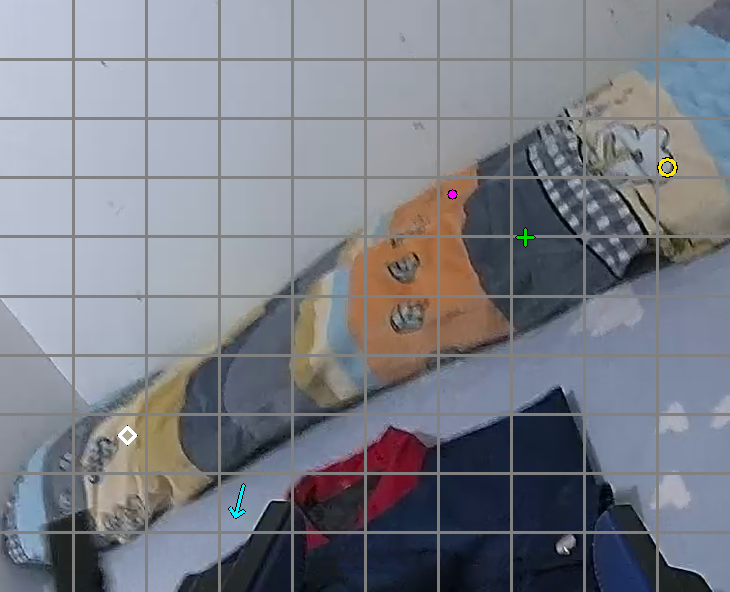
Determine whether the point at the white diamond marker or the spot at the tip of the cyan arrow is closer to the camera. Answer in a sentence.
Weighing the point at the white diamond marker against the spot at the tip of the cyan arrow for camera distance, the nearer is the spot at the tip of the cyan arrow.
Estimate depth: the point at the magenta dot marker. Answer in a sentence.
The estimated depth of the point at the magenta dot marker from the camera is 82.9 cm.
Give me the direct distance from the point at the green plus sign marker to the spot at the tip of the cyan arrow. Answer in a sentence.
Measured in 3D, the distance from the point at the green plus sign marker to the spot at the tip of the cyan arrow is 46.4 cm.
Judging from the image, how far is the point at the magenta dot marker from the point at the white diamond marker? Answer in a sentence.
The segment joining the point at the magenta dot marker and the point at the white diamond marker has a length of 59.4 cm.
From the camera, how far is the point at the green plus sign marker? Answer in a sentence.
Measured from the camera, the point at the green plus sign marker is 57.3 cm away.
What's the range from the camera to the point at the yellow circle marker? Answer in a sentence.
The distance between the lens and the point at the yellow circle marker is 50.4 cm.
